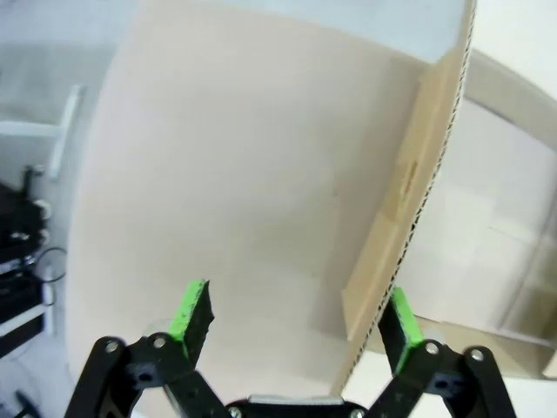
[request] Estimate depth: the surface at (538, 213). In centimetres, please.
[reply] 28.7 centimetres
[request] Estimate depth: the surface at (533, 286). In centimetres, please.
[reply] 29.9 centimetres
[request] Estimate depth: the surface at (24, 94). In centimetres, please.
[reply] 126.8 centimetres
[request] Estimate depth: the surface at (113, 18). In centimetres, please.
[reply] 115.7 centimetres
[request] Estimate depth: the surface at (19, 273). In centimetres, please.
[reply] 115.7 centimetres
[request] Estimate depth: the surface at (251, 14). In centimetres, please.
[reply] 30.0 centimetres
